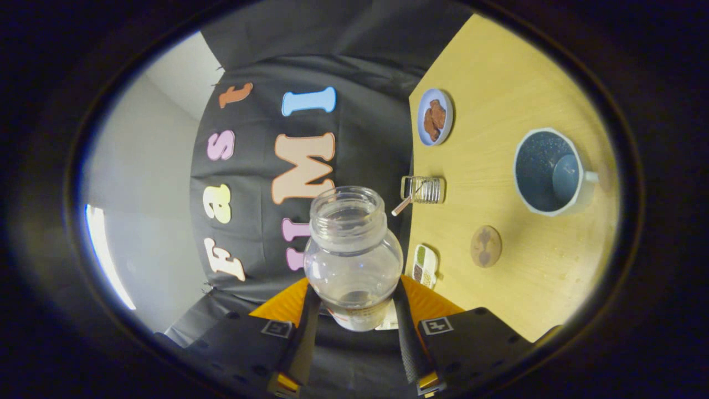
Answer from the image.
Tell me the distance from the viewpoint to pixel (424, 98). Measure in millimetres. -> 472 millimeters
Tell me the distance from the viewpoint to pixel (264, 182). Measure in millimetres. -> 783 millimeters
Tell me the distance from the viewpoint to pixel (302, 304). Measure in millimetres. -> 93 millimeters
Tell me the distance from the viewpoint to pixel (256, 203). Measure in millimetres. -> 794 millimeters
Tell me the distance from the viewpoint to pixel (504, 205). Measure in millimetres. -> 227 millimeters
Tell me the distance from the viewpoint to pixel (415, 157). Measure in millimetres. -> 639 millimeters
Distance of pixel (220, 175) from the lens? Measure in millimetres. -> 777 millimeters
